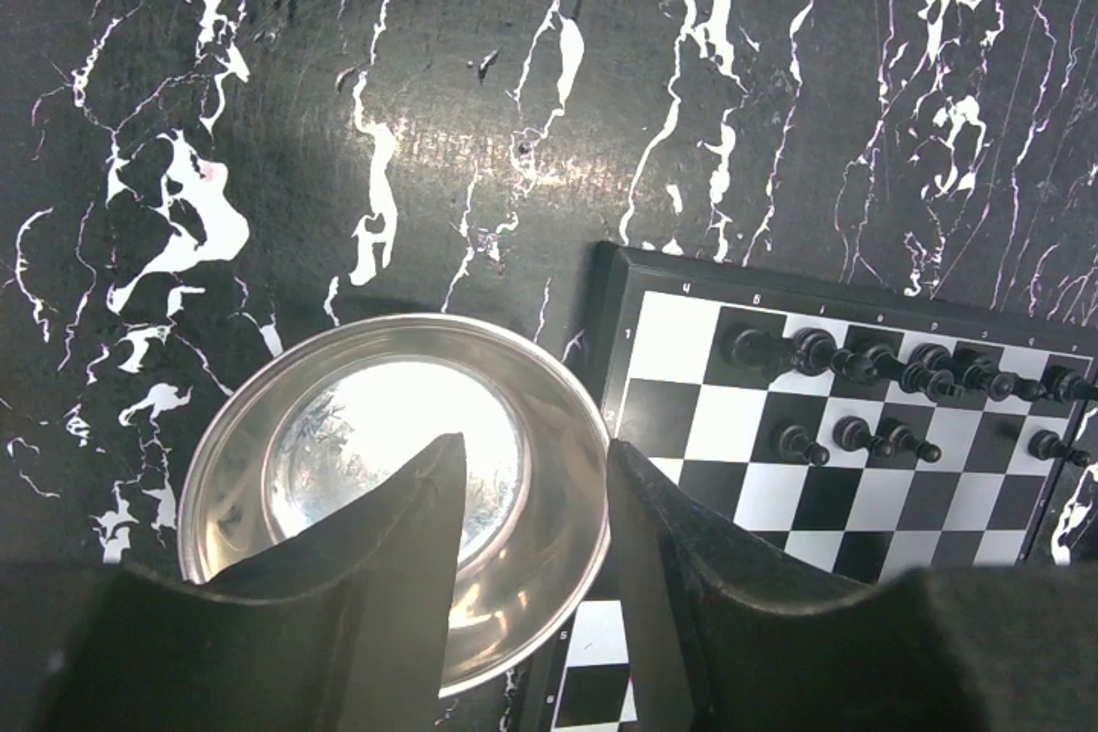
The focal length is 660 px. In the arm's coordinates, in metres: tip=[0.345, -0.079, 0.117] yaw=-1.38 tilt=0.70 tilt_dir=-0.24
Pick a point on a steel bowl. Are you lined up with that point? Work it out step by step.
Steel bowl: at (395, 380)
Where the gripper would land if lowered straight down: (454, 365)
Error right in the image ≈ -0.019 m
Error up in the image ≈ -0.007 m
Image right, in the arm's axes = (cos(yaw), sin(yaw)) = (cos(-1.38), sin(-1.38)) = (0.190, -0.982)
Image up, in the arm's axes = (-sin(yaw), cos(yaw)) = (0.982, 0.190)
Move = error right × image right + error up × image up = -0.019 × (0.190, -0.982) + (-0.007) × (0.982, 0.190) = (-0.010, 0.017) m
New position = tip + move = (0.345, -0.079) + (-0.010, 0.017) = (0.335, -0.062) m
Distance to move = √((-0.010)² + 0.017²) = 0.01972 m
Lined up (within 0.02 m)? 0.01972 < 0.02, so yes
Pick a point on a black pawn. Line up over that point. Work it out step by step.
Black pawn: at (1046, 449)
Where the gripper would land if lowered straight down: (454, 365)
Error right in the image ≈ 0.295 m
Error up in the image ≈ -0.061 m
Image right, in the arm's axes = (cos(yaw), sin(yaw)) = (cos(-1.38), sin(-1.38)) = (0.190, -0.982)
Image up, in the arm's axes = (-sin(yaw), cos(yaw)) = (0.982, 0.190)
Move = error right × image right + error up × image up = 0.295 × (0.190, -0.982) + (-0.061) × (0.982, 0.190) = (-0.004, -0.301) m
New position = tip + move = (0.345, -0.079) + (-0.004, -0.301) = (0.341, -0.380) m
Distance to move = √((-0.004)² + (-0.301)²) = 0.301 m
Lined up before moving (within 0.02 m)? 0.301 ≥ 0.02, so no
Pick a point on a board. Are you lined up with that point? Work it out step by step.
Board: at (871, 517)
Where the gripper would land if lowered straight down: (454, 365)
Error right in the image ≈ 0.196 m
Error up in the image ≈ -0.087 m
Image right, in the arm's axes = (cos(yaw), sin(yaw)) = (cos(-1.38), sin(-1.38)) = (0.190, -0.982)
Image up, in the arm's axes = (-sin(yaw), cos(yaw)) = (0.982, 0.190)
Move = error right × image right + error up × image up = 0.196 × (0.190, -0.982) + (-0.087) × (0.982, 0.190) = (-0.048, -0.209) m
New position = tip + move = (0.345, -0.079) + (-0.048, -0.209) = (0.297, -0.288) m
Distance to move = √((-0.048)² + (-0.209)²) = 0.214 m
Lined up (within 0.02 m)? 0.214 ≥ 0.02, so no
